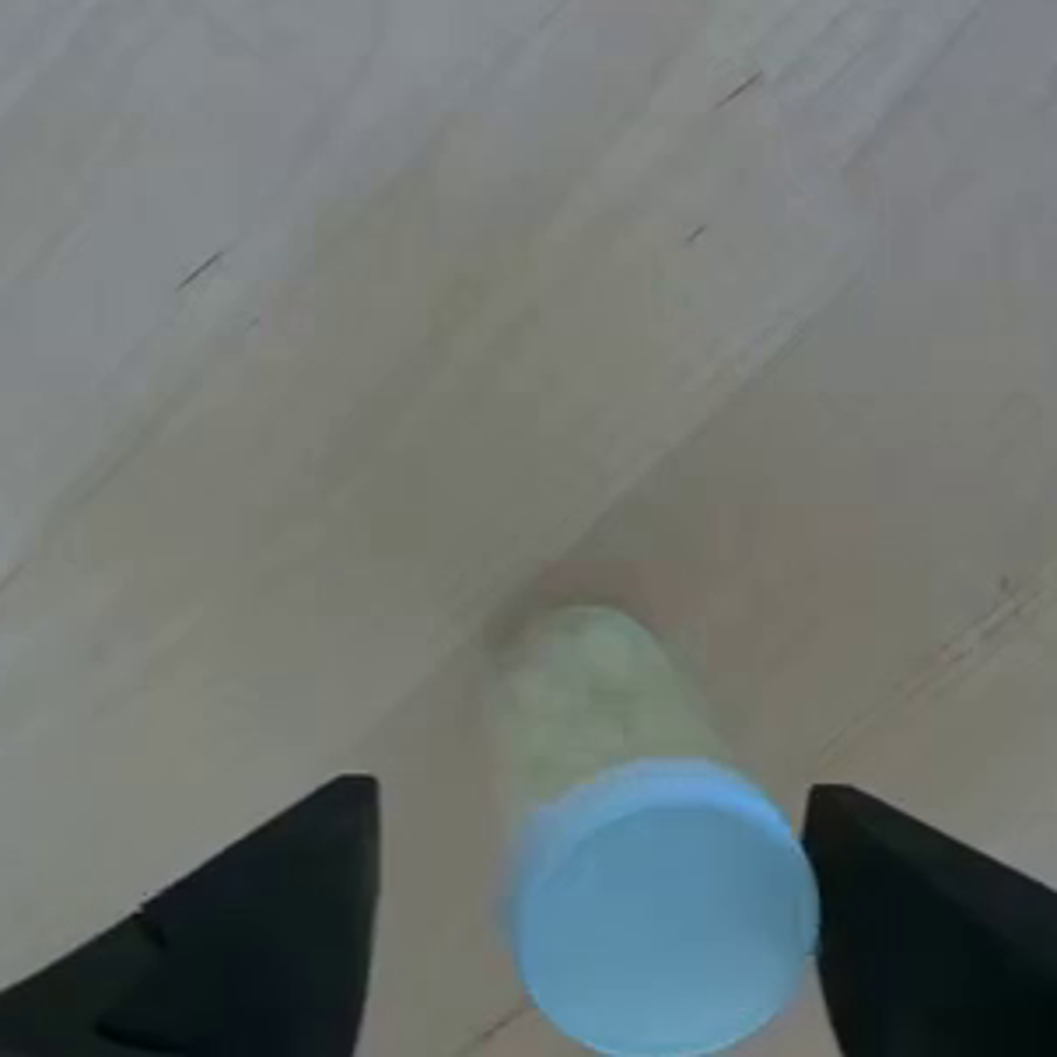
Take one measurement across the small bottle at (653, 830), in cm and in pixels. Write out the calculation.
Actual size ≈ 2.3 cm
Endpoints: (517, 840), (789, 822)
Apparent size = √((789 - 517)² + (840 - 822)²) = 273 px
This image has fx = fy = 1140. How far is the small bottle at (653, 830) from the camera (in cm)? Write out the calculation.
Distance = focal length × actual size / apparent size = 1140 × 2.3 / 273 = 9.6 cm
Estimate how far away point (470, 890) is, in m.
0.165
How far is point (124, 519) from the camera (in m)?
0.146
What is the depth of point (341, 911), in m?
0.085
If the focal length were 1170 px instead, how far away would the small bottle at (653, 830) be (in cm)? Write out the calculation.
Distance = focal length × actual size / apparent size = 1170 × 2.3 / 273 = 9.9 cm
